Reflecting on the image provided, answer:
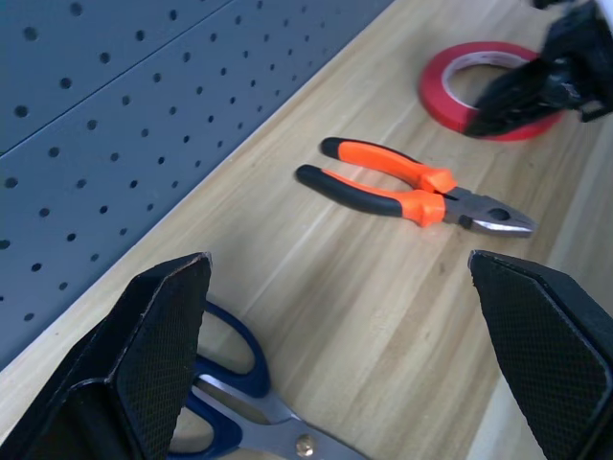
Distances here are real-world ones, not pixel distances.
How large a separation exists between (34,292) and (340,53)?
0.329 metres

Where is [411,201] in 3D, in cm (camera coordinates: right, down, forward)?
(6.9, -2.0, 24.1)

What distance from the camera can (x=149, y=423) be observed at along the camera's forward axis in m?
0.065

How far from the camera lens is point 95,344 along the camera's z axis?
0.204 feet

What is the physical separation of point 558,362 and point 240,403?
0.171 meters

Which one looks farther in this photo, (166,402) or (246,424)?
(246,424)

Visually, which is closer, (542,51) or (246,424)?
(246,424)

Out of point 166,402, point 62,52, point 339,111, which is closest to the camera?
point 166,402

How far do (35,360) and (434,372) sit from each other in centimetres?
23.4

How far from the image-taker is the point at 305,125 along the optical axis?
0.319 m

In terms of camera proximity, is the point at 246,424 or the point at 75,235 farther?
the point at 75,235

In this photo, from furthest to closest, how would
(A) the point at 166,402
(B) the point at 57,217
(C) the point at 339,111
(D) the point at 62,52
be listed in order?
1. (C) the point at 339,111
2. (B) the point at 57,217
3. (D) the point at 62,52
4. (A) the point at 166,402

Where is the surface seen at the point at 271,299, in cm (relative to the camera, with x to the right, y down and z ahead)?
(-2.0, 4.1, 23.4)

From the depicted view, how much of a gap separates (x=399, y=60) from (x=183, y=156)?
228 millimetres

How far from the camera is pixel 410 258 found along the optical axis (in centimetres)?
24.0

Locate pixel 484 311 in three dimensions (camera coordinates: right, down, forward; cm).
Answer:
(4.6, 2.0, 9.5)

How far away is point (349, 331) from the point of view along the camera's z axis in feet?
0.712

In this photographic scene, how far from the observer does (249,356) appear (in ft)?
0.704

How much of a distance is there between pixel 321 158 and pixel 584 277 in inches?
7.45

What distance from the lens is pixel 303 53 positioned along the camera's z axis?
0.331m

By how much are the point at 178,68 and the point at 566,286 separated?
235mm

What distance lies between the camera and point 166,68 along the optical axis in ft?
0.740

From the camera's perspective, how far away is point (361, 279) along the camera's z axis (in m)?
0.235
